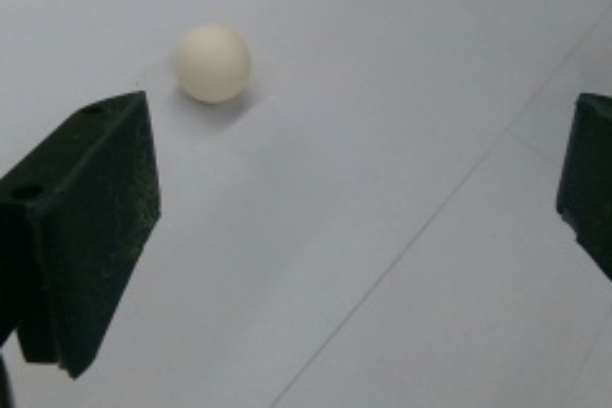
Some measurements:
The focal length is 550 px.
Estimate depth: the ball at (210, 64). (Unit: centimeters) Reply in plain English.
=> In this image, the depth of the ball at (210, 64) is roughly 26.7 centimeters.
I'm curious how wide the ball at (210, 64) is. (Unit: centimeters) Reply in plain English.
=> Edge to edge, the ball at (210, 64) spans 3.9 centimeters.
